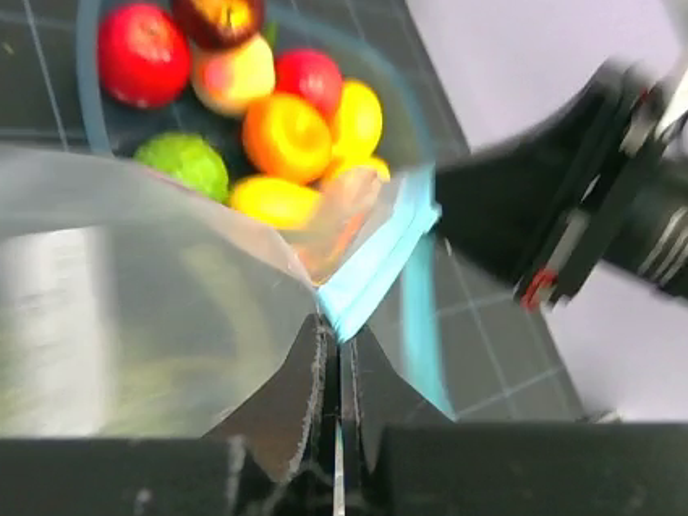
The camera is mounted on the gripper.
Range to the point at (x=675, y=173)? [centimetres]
24.6 cm
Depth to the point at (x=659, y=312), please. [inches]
31.3 in
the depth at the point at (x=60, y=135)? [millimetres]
501 mm
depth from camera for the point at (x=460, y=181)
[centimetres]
28.7 cm
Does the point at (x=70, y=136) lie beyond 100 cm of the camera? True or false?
false
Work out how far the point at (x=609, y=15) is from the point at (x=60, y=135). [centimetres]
66.0 cm
